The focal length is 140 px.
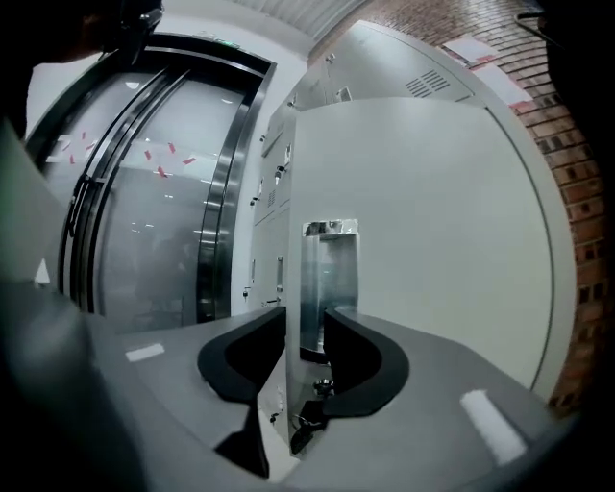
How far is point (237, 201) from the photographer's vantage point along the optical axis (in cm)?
71.6

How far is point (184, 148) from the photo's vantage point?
71.2cm

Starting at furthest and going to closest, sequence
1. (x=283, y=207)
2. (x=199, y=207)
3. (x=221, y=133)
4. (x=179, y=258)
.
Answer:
1. (x=221, y=133)
2. (x=199, y=207)
3. (x=179, y=258)
4. (x=283, y=207)

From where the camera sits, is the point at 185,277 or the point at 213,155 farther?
the point at 213,155

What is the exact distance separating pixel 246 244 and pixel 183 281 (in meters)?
0.439

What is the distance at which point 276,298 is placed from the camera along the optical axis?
424 mm

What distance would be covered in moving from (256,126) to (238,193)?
1.821 ft

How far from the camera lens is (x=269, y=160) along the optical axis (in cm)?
67.8

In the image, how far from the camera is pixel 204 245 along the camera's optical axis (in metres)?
0.729

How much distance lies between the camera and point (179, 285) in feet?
2.084

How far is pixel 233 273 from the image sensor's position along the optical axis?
65.8 centimetres

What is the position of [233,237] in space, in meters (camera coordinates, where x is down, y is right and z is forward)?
(-0.027, -0.373, 0.685)

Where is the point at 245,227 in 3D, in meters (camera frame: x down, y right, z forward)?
(-0.083, -0.325, 0.718)

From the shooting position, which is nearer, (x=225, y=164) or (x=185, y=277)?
(x=185, y=277)

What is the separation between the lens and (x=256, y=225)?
689 millimetres

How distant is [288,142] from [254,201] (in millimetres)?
327

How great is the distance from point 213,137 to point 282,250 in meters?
1.103
